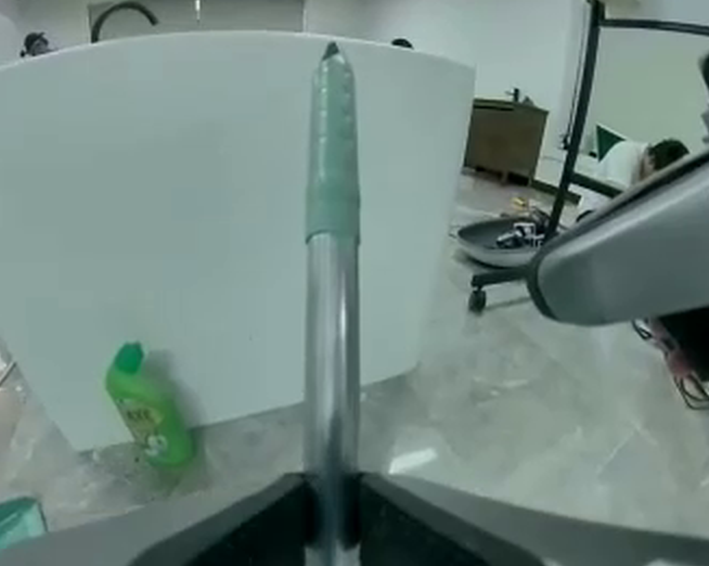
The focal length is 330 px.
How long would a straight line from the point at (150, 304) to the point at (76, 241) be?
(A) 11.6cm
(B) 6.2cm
(A) 11.6cm
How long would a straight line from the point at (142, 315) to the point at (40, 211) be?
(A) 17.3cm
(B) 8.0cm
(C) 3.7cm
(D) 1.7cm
(A) 17.3cm
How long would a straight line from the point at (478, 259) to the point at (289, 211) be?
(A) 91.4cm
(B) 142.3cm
(A) 91.4cm
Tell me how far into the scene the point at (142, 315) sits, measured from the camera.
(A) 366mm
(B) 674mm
(A) 366mm
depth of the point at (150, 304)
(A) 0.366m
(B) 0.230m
(A) 0.366m
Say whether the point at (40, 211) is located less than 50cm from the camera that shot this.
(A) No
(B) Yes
(B) Yes
